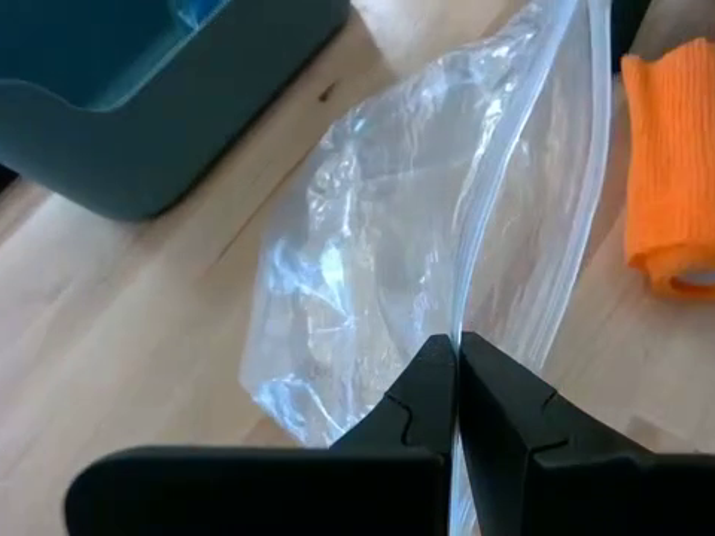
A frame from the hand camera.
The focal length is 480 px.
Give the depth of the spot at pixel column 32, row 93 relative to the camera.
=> 22.9 cm from the camera.
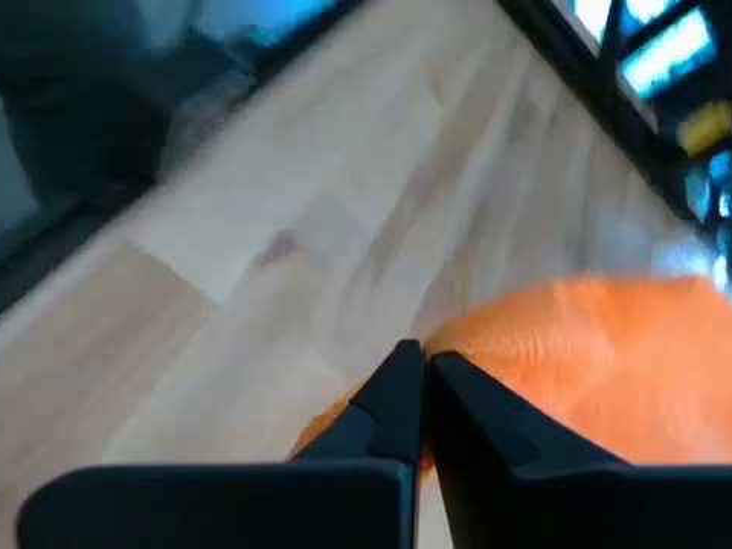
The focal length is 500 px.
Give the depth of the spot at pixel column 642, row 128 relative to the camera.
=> 56.7 cm from the camera.
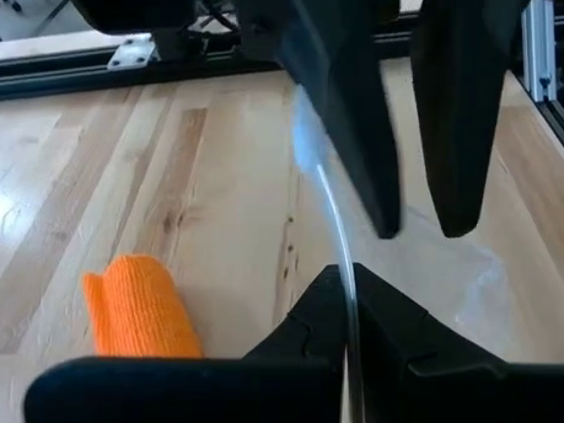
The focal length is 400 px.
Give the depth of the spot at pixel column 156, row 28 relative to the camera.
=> 14.2 cm from the camera.
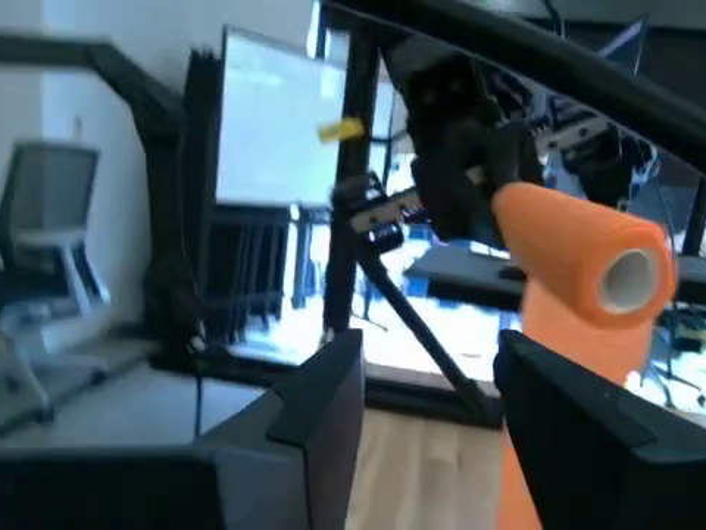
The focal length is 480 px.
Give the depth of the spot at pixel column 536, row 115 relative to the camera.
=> 29.1 cm from the camera.
